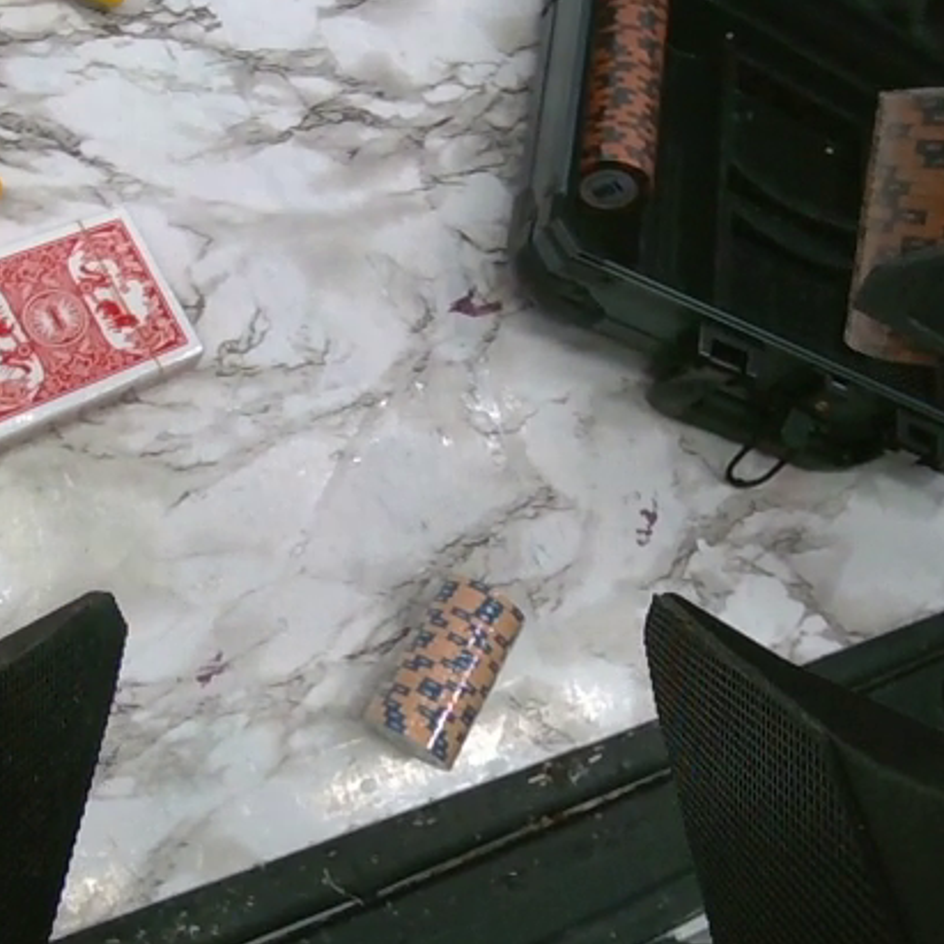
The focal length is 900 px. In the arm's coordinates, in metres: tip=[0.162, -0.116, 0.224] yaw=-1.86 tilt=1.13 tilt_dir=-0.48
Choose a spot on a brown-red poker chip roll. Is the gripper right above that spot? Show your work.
Brown-red poker chip roll: at (628, 63)
Going straight down, the gripper lands at: (189, 664)
Error right in the picture ~ 0.176 m
Error up in the picture ~ 0.277 m
Picture right, in the arm's axes = (cos(yaw), sin(yaw)) = (cos(-1.86), sin(-1.86)) = (-0.285, -0.958)
Picture up, in the arm's axes = (-sin(yaw), cos(yaw)) = (0.958, -0.285)
Move = error right * picture right + error up * picture up = 0.176 * (-0.285, -0.958) + 0.277 * (0.958, -0.285) = (0.215, -0.248) m
Goal = tip + move = (0.162, -0.116) + (0.215, -0.248) = (0.377, -0.364) m
Length of the move = sqrt(0.215**2 + (-0.248)**2) = 0.328 m
Lined up (within 0.02 m)? 0.328 >= 0.02, so no
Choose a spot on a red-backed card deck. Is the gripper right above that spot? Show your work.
Red-backed card deck: at (35, 329)
Going straight down, the gripper lands at: (189, 664)
Error right in the picture ~ -0.065 m
Error up in the picture ~ 0.118 m
Picture right, in the arm's axes = (cos(yaw), sin(yaw)) = (cos(-1.86), sin(-1.86)) = (-0.285, -0.958)
Picture up, in the arm's axes = (-sin(yaw), cos(yaw)) = (0.958, -0.285)
Move = error right * picture right + error up * picture up = -0.065 * (-0.285, -0.958) + 0.118 * (0.958, -0.285) = (0.132, 0.029) m
Goal = tip + move = (0.162, -0.116) + (0.132, 0.029) = (0.294, -0.087) m
Length of the move = sqrt(0.132**2 + 0.029**2) = 0.135 m
Lined up (within 0.02 m)? 0.135 >= 0.02, so no
